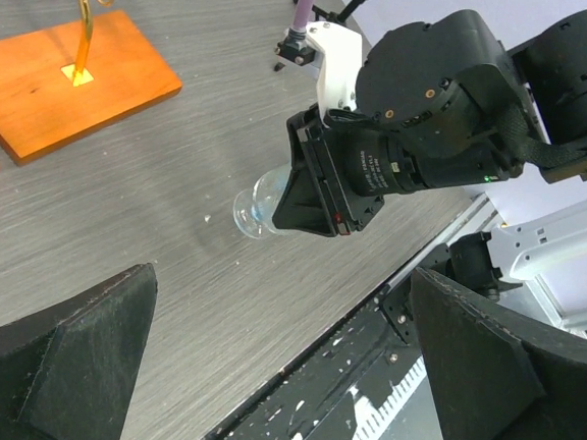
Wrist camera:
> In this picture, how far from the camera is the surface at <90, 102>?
46.6 cm, roughly.
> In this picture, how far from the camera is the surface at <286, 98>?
66.6 cm, roughly.
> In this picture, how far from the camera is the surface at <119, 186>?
46.9 cm, roughly.
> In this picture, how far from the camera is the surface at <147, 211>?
47.6 cm, roughly.
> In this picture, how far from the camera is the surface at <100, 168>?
46.5 cm, roughly.
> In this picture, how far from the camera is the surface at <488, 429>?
9.1 cm, roughly.
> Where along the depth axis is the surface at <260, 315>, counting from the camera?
It's roughly 50.5 cm from the lens.
